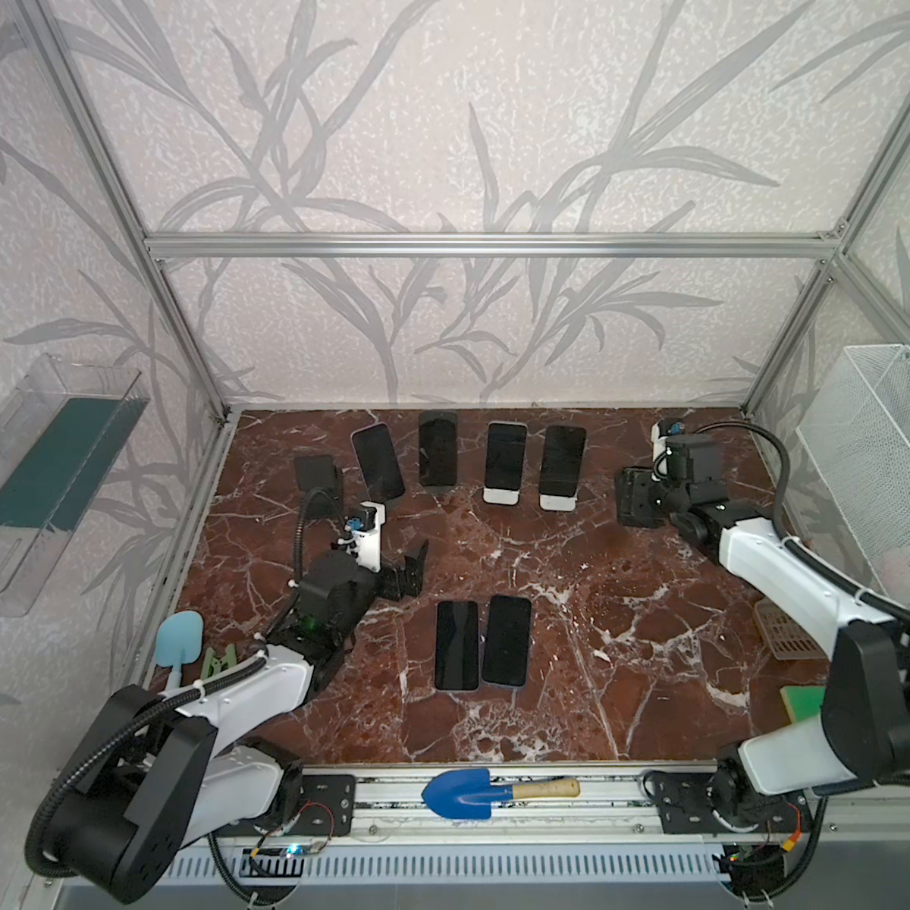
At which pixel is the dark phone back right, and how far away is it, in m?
(560, 484), 1.051 m
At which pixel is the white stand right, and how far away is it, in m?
(548, 502), 1.075 m
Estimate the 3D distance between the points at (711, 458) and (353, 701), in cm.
62.2
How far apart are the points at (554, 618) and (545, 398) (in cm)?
53.6
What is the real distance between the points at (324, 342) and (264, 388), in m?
0.20
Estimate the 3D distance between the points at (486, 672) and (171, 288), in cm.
88.1
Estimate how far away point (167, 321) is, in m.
1.07
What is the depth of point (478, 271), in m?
1.04
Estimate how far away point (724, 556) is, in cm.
63.1
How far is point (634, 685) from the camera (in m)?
0.87
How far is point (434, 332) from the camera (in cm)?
114.7
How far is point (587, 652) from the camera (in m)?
0.90
